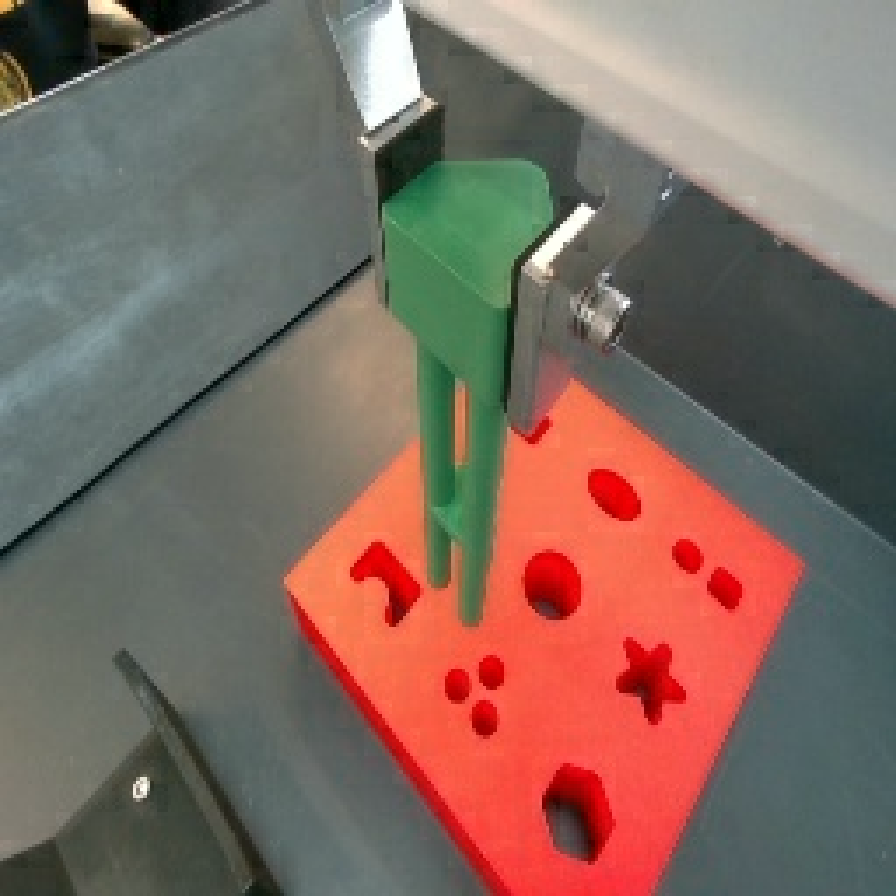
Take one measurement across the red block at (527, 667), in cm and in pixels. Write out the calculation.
True span ≈ 22.8 cm
Edge pixels: (421, 786), (697, 479)
Apparent span = √((697 - 421)² + (786 - 479)²) = 413 px
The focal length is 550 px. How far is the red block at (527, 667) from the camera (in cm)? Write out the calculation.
Depth = focal length × true span / apparent span = 550 × 22.8 / 413 = 30.4 cm
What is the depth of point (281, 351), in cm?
49.1
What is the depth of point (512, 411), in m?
0.13
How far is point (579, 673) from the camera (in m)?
0.30
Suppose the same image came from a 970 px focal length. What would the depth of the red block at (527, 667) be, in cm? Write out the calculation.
Depth = focal length × true span / apparent span = 970 × 22.8 / 413 = 53.5 cm
